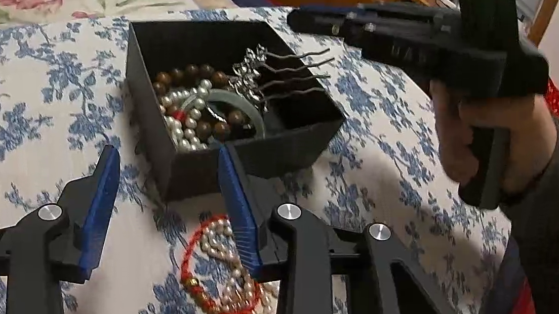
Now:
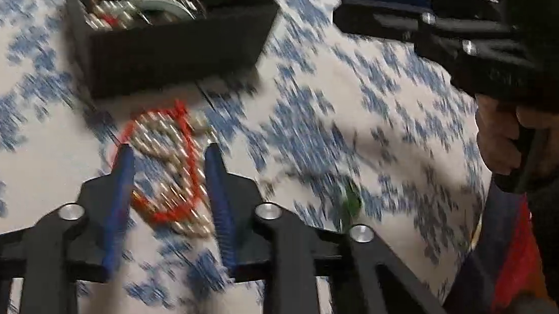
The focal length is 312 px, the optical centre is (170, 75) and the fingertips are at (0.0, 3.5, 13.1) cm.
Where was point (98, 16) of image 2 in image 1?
[168, 110]
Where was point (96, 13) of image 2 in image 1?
[164, 105]
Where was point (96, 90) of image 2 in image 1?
[167, 192]
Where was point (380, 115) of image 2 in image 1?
[414, 207]
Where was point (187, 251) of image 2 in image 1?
out of view
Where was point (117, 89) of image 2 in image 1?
[186, 190]
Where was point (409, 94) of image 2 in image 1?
[441, 183]
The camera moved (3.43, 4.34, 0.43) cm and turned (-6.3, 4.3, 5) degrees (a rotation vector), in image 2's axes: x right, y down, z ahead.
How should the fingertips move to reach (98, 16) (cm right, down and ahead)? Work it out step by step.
Match in image 1: (168, 110)
Lens distortion: small
Corrected for the turn = (168, 110) rotated by (6.3, -4.3, -5) degrees = (146, 77)
Parallax in y = 77 - 16 = 61 px
Pixels from centre = 77 - 75 = 2 px
Depth = (focal length * move down - pixels from centre * move ahead) / parallax = (312 * 4.34 - 2 * 0.43) / 61 = (1354.08 - 0.86) / 61 = 1353.22 / 61 = 22.2 cm
Right of the camera: about -5.2 cm
Down from the camera: about -4.3 cm
From the fingertips = (right, down, depth) - fingertips = (-5.2, -4.3, 22.2) - (0.0, 3.5, 13.1) = (-5.2, -7.8, 9.1) cm
Between the fingers? no
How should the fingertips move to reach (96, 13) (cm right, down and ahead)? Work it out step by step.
Match in image 1: (164, 105)
Lens distortion: small
Corrected for the turn = (164, 105) rotated by (6.3, -4.3, -5) degrees = (142, 72)
Parallax in y = 72 - 13 = 59 px
Pixels from centre = 72 - 75 = -3 px
Depth = (focal length * move down - pixels from centre * move ahead) / parallax = (312 * 4.34 - (-3) * 0.43) / 59 = (1354.08 - (-1.29)) / 59 = 1355.37 / 59 = 23.0 cm
Right of the camera: about -5.6 cm
Down from the camera: about -4.7 cm
From the fingertips = (right, down, depth) - fingertips = (-5.6, -4.7, 23.0) - (0.0, 3.5, 13.1) = (-5.6, -8.2, 9.9) cm
Between the fingers? no
